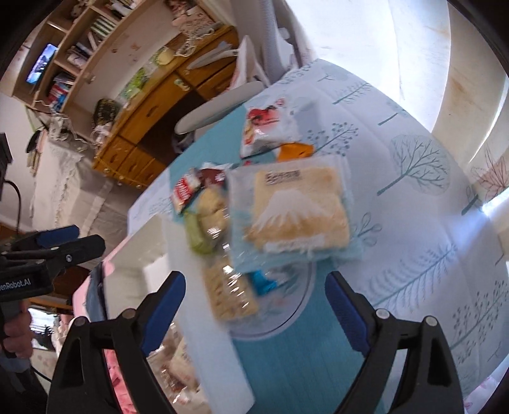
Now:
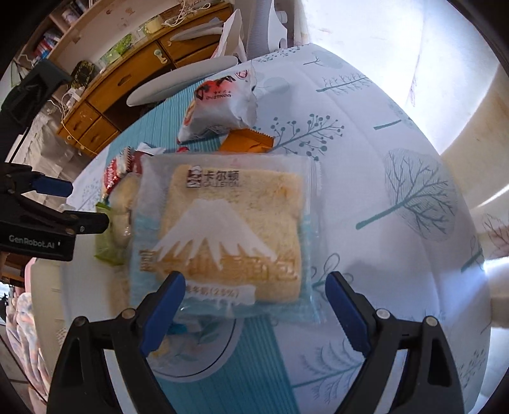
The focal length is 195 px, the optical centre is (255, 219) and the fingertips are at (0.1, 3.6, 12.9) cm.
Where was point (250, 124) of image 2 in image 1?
[296, 139]
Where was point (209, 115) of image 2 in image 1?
[267, 136]
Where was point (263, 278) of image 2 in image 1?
[327, 229]
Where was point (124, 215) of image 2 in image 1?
[212, 214]
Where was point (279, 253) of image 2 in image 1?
[333, 214]
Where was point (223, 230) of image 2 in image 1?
[298, 205]
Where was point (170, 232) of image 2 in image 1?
[264, 213]
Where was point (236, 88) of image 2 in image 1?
[280, 114]
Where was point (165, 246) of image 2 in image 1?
[262, 221]
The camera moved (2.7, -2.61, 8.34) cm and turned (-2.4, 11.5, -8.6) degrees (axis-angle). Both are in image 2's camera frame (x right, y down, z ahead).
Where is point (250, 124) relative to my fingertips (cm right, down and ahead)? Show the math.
Match in image 1: (296, 139)
Lens distortion: too large to triangulate
Estimated depth ≈ 15.7 cm
Right of the camera ≈ -0.4 cm
Down from the camera ≈ -8.3 cm
From the fingertips = (right, down, depth) − fingertips = (-0.4, -8.3, 15.7) − (0.1, 3.6, 12.9) = (-0.5, -11.9, 2.8) cm
Between the fingers? no
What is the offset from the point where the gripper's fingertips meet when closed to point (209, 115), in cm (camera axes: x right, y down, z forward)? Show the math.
Match in image 1: (267, 136)
Lens distortion: too large to triangulate
Estimated depth ≈ 15.9 cm
Right of the camera ≈ -4.2 cm
Down from the camera ≈ -9.6 cm
From the fingertips = (right, down, depth) − fingertips = (-4.2, -9.6, 15.9) − (0.1, 3.6, 12.9) = (-4.3, -13.2, 3.0) cm
Between the fingers? no
